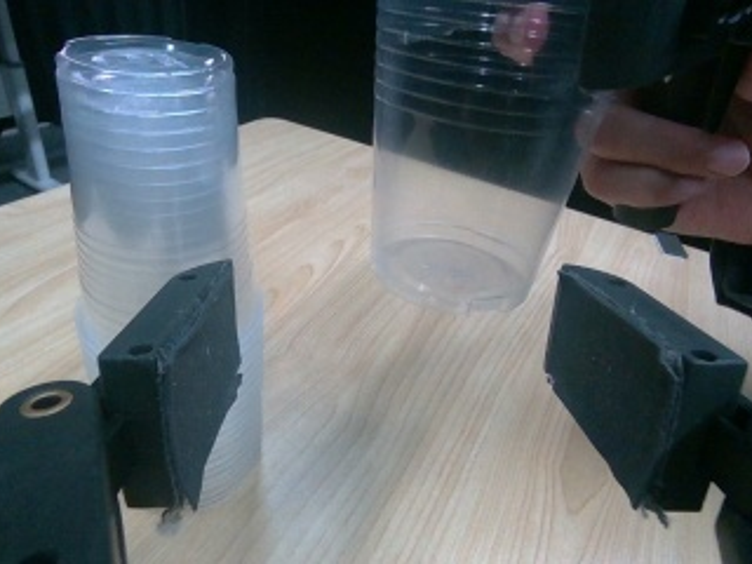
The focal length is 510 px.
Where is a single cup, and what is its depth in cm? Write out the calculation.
Position in the image: (466, 177)
Edge pixels: (375, 152), (578, 155)
Apparent size = √((578 − 375)² + (155 − 152)²) = 203 px
Physical size ≈ 5.1 cm
Depth = focal length × physical size / apparent size = 510 × 5.1 / 203 = 12.8 cm
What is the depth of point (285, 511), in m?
0.23
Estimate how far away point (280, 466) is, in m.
0.25
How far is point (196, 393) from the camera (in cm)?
8.1
